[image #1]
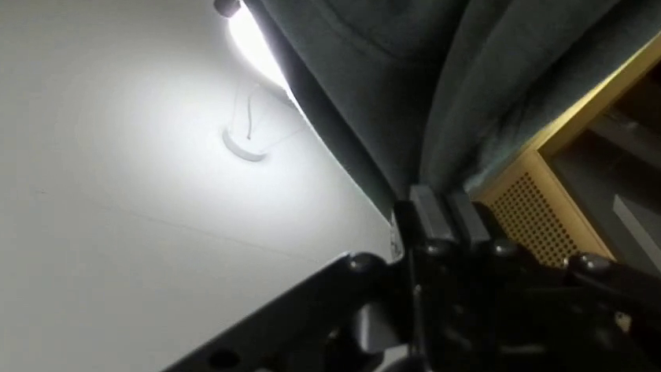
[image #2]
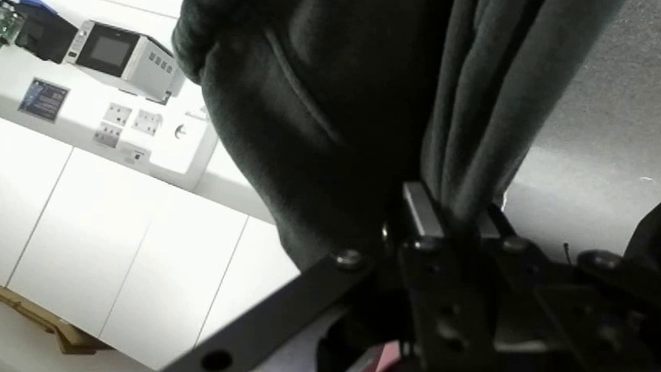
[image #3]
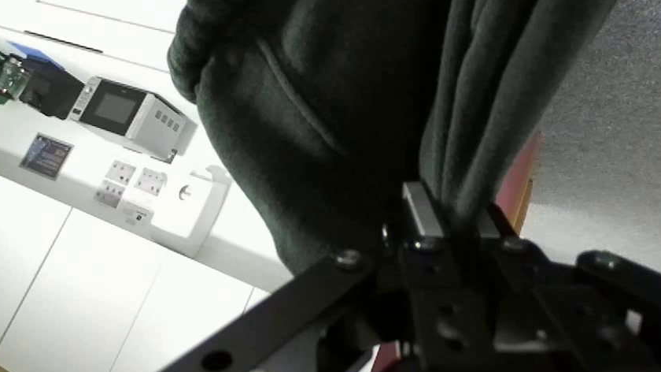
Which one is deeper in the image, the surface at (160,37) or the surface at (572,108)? the surface at (572,108)
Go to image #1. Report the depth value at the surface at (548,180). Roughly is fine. 2.5 metres
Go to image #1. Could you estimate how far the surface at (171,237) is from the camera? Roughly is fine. 1.7 metres
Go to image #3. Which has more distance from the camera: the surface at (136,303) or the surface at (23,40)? the surface at (23,40)
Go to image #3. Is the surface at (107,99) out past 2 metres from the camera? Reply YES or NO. YES
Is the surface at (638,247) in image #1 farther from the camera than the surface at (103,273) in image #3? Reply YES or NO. YES
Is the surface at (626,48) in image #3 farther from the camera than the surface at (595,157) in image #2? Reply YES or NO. NO
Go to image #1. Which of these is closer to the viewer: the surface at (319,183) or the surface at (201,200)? the surface at (201,200)
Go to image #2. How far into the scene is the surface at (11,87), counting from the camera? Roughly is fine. 3.3 metres
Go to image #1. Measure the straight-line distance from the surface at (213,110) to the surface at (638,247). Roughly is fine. 2.8 metres
